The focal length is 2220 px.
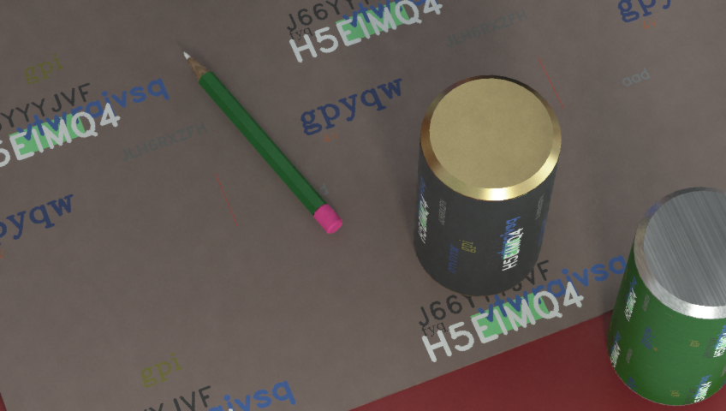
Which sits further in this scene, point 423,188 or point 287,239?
point 287,239

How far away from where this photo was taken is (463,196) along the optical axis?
3.379ft

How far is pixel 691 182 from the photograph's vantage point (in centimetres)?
116.4

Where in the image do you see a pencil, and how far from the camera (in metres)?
[266,147], 1.160 metres

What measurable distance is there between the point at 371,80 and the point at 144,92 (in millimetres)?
121

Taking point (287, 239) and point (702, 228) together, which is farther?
point (287, 239)

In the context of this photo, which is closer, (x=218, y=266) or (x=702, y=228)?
(x=702, y=228)

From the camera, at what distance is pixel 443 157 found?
103.2 centimetres

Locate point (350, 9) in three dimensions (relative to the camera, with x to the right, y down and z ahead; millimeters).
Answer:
(-7, -106, 1207)

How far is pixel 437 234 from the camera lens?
1.083 m

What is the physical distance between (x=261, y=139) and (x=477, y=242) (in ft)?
0.494

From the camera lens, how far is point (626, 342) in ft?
3.528

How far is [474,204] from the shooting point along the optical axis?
3.390ft

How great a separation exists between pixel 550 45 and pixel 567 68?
1.7 cm

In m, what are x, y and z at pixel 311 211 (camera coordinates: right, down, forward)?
(-0.027, 0.003, 1.148)

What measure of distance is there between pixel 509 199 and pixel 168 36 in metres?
0.258

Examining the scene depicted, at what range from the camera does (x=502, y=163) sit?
3.383 ft

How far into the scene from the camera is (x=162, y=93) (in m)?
1.183
